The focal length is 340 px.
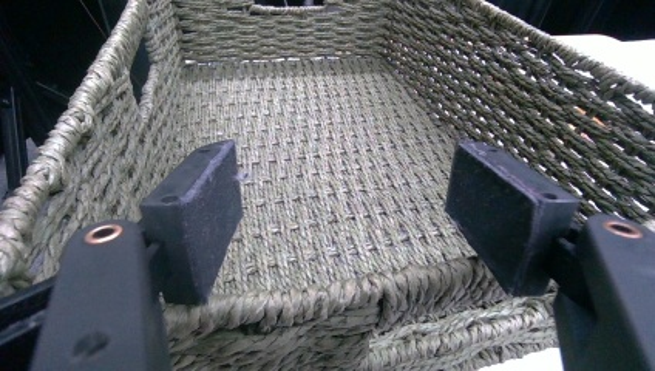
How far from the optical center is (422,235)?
0.764 ft

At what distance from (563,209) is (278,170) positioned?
21.8 centimetres

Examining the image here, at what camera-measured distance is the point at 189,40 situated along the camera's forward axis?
374 mm

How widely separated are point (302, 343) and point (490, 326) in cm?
8.3

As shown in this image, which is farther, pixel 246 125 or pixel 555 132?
pixel 246 125

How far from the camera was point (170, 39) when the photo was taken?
0.313 metres

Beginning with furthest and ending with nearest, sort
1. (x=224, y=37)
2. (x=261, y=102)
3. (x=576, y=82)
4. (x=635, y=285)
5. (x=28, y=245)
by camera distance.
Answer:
(x=224, y=37) > (x=261, y=102) > (x=576, y=82) > (x=28, y=245) > (x=635, y=285)

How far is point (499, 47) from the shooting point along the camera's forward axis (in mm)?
249

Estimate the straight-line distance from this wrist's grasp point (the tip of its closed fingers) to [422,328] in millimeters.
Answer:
68

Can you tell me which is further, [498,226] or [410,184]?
[410,184]

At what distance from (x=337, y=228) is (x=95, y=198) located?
0.146m

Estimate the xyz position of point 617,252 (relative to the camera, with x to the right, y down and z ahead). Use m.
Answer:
(0.055, 0.013, 0.064)

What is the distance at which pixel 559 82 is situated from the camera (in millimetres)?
207

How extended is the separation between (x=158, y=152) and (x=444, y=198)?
21.0 cm

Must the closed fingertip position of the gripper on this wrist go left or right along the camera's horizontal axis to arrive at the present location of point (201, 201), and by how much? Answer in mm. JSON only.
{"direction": "left", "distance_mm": 35}

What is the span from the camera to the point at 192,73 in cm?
38.0

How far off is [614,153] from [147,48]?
29.8cm

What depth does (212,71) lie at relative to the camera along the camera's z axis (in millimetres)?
385

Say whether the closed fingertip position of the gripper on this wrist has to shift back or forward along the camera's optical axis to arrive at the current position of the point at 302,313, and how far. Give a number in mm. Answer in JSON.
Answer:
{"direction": "back", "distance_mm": 31}

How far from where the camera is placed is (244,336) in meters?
0.077

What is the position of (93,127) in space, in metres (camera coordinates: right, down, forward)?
(-0.085, -0.021, 0.121)

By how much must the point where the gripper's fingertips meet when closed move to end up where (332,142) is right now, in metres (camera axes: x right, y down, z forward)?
(0.000, -0.034, 0.196)

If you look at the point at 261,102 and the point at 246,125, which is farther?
the point at 261,102

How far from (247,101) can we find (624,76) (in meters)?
0.294

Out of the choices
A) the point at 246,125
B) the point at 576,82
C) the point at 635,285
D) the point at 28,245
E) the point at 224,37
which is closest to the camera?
the point at 635,285

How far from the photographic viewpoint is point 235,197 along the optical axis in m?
0.104

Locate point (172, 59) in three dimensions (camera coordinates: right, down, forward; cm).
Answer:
(-14.5, -11.8, 31.0)
